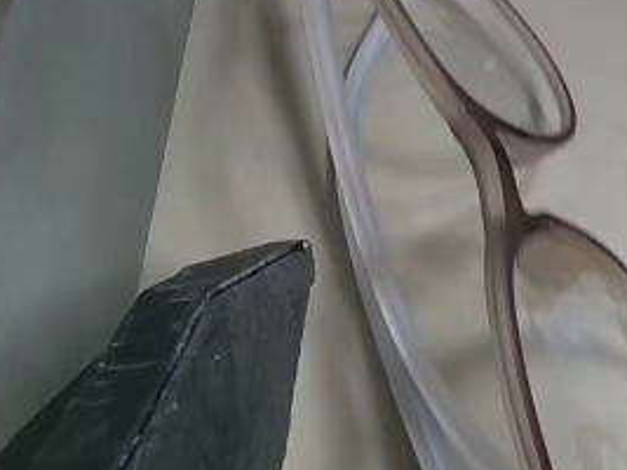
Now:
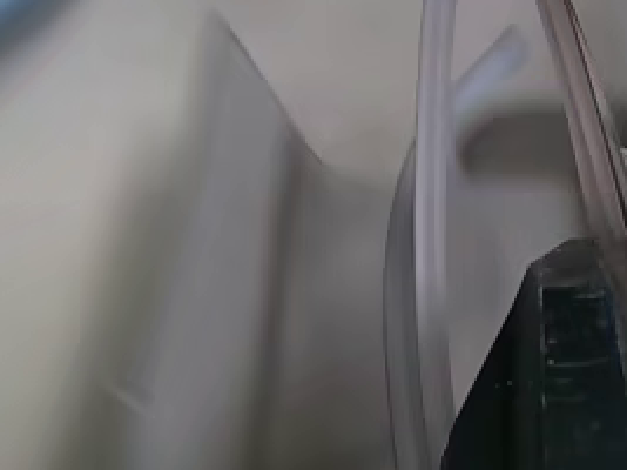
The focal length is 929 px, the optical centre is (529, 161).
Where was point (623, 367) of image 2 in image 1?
on the gripper
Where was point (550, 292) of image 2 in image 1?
on the gripper
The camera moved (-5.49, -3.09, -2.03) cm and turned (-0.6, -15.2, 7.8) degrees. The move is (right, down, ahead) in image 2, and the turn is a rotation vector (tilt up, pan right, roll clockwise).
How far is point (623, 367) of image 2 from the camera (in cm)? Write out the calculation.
Match in image 1: it moves with the camera, so can't triangulate
Estimated depth ≈ 7.1 cm
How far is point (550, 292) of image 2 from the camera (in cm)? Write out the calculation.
Match in image 1: it moves with the camera, so can't triangulate
Estimated depth ≈ 8.0 cm
